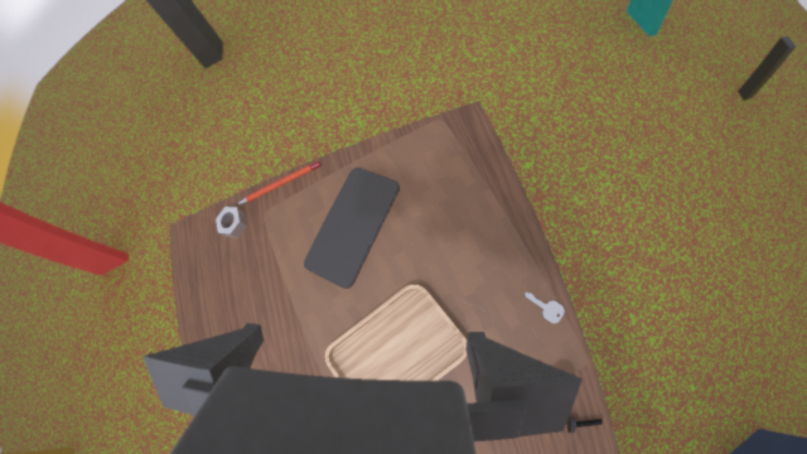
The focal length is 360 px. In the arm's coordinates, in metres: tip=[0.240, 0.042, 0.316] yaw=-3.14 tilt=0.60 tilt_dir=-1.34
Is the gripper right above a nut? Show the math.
Nut: pixel (226, 221)
Where the gripper would land, going straight down: (419, 338)
Offset right in the image ≈ -0.279 m
Offset up in the image ≈ 0.146 m
Image right, in the arm's axes = (cos(yaw), sin(yaw)) = (cos(-3.14), sin(-3.14)) = (-1.000, -0.002)
Image up, in the arm's axes = (-sin(yaw), cos(yaw)) = (0.002, -1.000)
Move = offset right × image right + offset up × image up = -0.279 × (-1.000, -0.002) + 0.146 × (0.002, -1.000) = (0.279, -0.145) m
Goal = tip + move = (0.240, 0.042) + (0.279, -0.145) = (0.519, -0.103) m
Length of the move = √(0.279² + (-0.145)²) = 0.314 m
Lined up (within 0.02 m)? 0.314 ≥ 0.02, so no
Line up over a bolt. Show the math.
Bolt: pixel (581, 424)
Where the gripper would land, going straight down: (419, 338)
Offset right in the image ≈ 0.183 m
Offset up in the image ≈ -0.106 m
Image right, in the arm's axes = (cos(yaw), sin(yaw)) = (cos(-3.14), sin(-3.14)) = (-1.000, -0.002)
Image up, in the arm's axes = (-sin(yaw), cos(yaw)) = (0.002, -1.000)
Move = offset right × image right + offset up × image up = 0.183 × (-1.000, -0.002) + (-0.106) × (0.002, -1.000) = (-0.183, 0.106) m
Goal = tip + move = (0.240, 0.042) + (-0.183, 0.106) = (0.057, 0.148) m
Length of the move = √((-0.183)² + 0.106²) = 0.211 m
Lined up already (within 0.02 m)? 0.211 ≥ 0.02, so no
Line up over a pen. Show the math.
Pen: pixel (280, 182)
Where the gripper would land, going straight down: (419, 338)
Offset right in the image ≈ -0.195 m
Offset up in the image ≈ 0.200 m
Image right, in the arm's axes = (cos(yaw), sin(yaw)) = (cos(-3.14), sin(-3.14)) = (-1.000, -0.002)
Image up, in the arm's axes = (-sin(yaw), cos(yaw)) = (0.002, -1.000)
Move = offset right × image right + offset up × image up = -0.195 × (-1.000, -0.002) + 0.200 × (0.002, -1.000) = (0.195, -0.200) m
Goal = tip + move = (0.240, 0.042) + (0.195, -0.200) = (0.435, -0.158) m
Length of the move = √(0.195² + (-0.200)²) = 0.279 m
Lined up already (within 0.02 m)? 0.279 ≥ 0.02, so no
